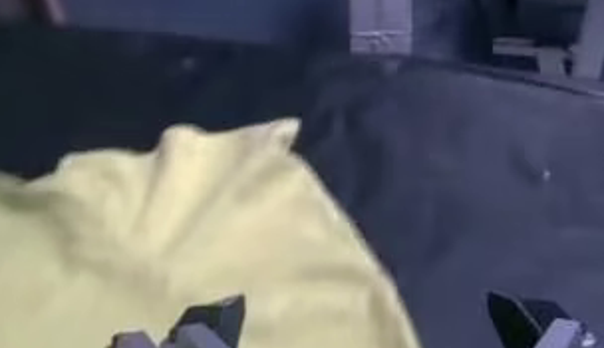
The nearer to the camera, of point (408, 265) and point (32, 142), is point (408, 265).
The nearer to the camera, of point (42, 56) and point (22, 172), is point (22, 172).
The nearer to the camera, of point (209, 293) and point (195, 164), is point (209, 293).
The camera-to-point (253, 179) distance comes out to 417 mm.
